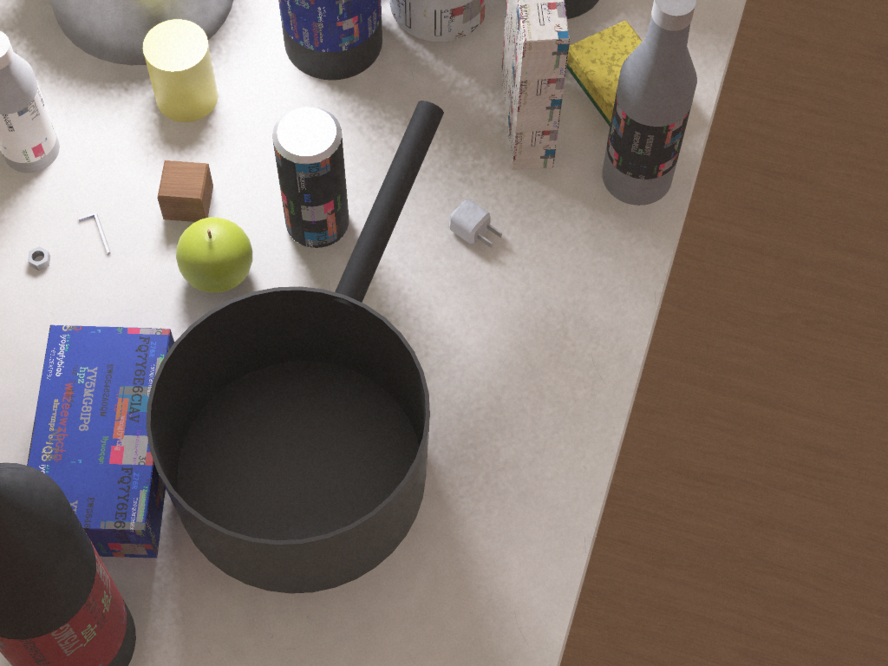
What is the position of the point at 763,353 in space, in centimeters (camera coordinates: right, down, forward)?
(47.2, 3.0, 230.5)

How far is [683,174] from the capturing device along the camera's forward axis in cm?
133.2

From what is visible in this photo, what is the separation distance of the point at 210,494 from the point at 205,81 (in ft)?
1.185

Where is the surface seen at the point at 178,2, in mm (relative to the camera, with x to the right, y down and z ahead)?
(-225, -280, 1322)

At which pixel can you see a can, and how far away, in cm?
[311, 176], 119.5 cm

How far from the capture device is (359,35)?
1332mm

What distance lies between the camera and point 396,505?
109.2 centimetres

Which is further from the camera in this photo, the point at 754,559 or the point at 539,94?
the point at 754,559

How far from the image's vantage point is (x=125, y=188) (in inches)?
51.99

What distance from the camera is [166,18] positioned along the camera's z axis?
1.333 m

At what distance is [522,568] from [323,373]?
222 millimetres

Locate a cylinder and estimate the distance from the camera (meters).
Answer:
(180, 70), 1.289 meters

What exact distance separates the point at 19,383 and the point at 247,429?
0.188 metres

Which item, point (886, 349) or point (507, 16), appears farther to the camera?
point (886, 349)

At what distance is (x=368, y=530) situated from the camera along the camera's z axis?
108.5 cm

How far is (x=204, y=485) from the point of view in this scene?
1193mm

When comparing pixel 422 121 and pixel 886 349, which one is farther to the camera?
pixel 886 349

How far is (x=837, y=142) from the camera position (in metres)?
2.479

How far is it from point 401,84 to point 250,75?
0.133 metres
